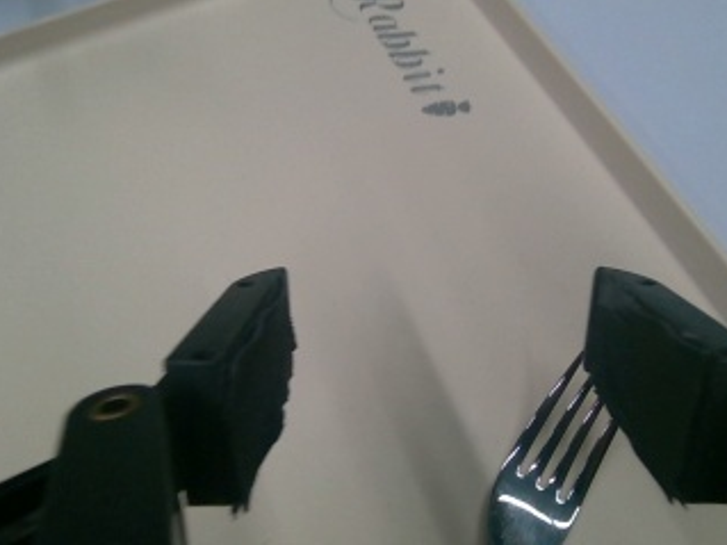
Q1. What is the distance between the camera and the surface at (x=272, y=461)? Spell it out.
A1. One hundred fifty-nine millimetres

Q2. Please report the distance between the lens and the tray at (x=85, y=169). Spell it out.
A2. Two hundred sixteen millimetres

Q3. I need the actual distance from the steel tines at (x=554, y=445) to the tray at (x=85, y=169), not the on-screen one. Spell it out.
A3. Two hundred twelve millimetres

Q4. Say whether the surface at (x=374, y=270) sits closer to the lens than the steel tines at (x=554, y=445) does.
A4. No

